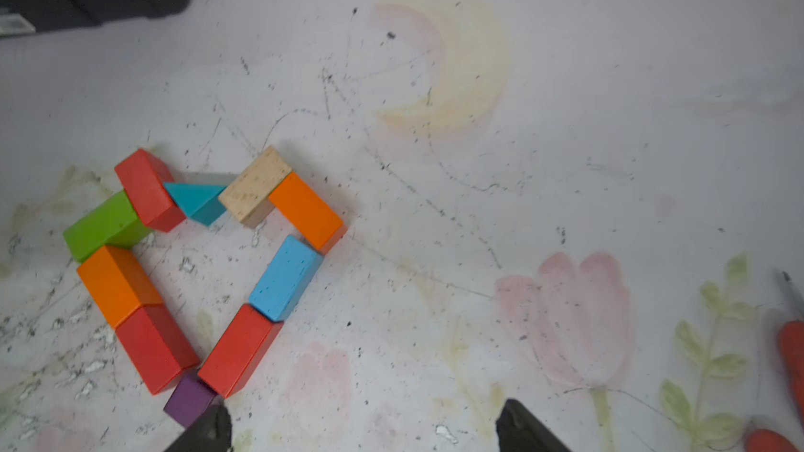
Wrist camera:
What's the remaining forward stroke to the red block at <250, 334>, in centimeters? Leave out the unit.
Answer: 12.5
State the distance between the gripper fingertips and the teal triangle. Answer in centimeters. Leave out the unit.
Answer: 23.1
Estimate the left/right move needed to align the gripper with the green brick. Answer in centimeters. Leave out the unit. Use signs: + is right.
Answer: -20.5
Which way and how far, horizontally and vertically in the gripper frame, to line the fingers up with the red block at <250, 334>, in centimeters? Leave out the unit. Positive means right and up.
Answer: -8.4, -8.1
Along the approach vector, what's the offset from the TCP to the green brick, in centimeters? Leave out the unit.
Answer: 17.8
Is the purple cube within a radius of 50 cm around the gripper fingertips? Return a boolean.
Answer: true
